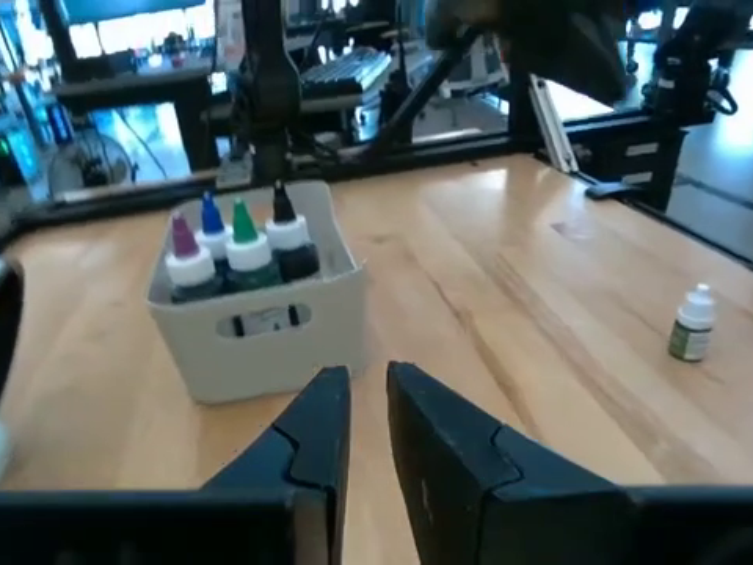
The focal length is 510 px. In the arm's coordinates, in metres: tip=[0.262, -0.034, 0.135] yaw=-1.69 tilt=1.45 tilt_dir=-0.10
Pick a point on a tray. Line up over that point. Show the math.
Tray: pixel (187, 333)
Where the gripper would land: below the image
Offset right in the image ≈ -0.099 m
Offset up in the image ≈ 0.169 m
Image right, in the arm's axes = (cos(yaw), sin(yaw)) = (cos(-1.69), sin(-1.69)) = (-0.119, -0.993)
Image up, in the arm's axes = (-sin(yaw), cos(yaw)) = (0.993, -0.119)
Move = offset right × image right + offset up × image up = -0.099 × (-0.119, -0.993) + 0.169 × (0.993, -0.119) = (0.180, 0.078) m
Target = tip + move = (0.262, -0.034) + (0.180, 0.078) = (0.442, 0.044) m
Length of the move = √(0.180² + 0.078²) = 0.196 m
Already lined up (within 0.02 m)? 0.196 ≥ 0.02, so no
